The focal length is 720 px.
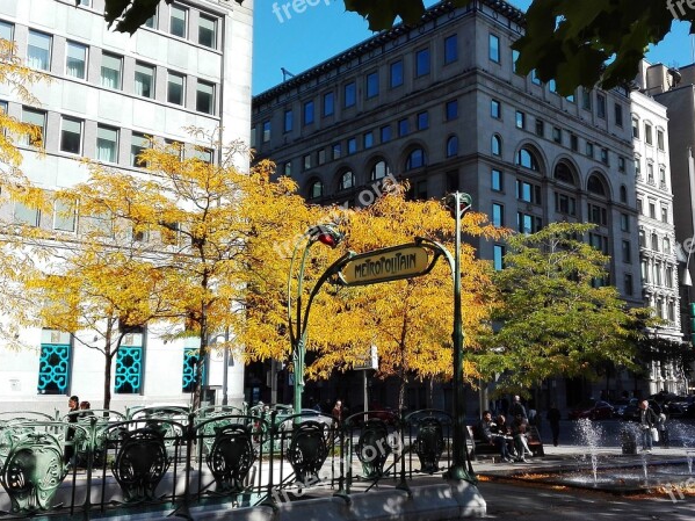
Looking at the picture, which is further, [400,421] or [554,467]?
[554,467]

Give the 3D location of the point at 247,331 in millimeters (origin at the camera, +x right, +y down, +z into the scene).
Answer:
(-2967, 2108, 21653)

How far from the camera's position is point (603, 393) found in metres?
65.3

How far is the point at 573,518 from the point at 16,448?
28.4ft

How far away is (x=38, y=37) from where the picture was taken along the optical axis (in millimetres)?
31112

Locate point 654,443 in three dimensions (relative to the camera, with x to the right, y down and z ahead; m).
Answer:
(12.81, 7.63, 29.88)

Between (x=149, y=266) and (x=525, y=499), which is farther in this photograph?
(x=149, y=266)

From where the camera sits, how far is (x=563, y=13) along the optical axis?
3.74 m

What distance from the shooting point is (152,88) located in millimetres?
34066

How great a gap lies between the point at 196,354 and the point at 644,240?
5932cm

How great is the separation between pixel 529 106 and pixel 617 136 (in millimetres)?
15698

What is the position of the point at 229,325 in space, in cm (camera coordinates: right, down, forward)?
(-357, 196, 2198)

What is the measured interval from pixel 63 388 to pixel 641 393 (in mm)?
56022

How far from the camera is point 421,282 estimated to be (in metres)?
25.7

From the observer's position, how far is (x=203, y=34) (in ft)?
120

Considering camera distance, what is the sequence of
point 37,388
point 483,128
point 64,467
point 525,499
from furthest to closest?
point 483,128 > point 37,388 > point 525,499 > point 64,467

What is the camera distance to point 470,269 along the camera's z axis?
28301mm

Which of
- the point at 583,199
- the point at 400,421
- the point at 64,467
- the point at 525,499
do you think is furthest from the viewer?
the point at 583,199

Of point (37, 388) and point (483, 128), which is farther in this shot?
point (483, 128)

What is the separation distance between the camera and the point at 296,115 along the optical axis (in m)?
74.8

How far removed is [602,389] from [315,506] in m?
63.0

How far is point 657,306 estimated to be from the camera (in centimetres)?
7699

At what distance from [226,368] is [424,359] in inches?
406
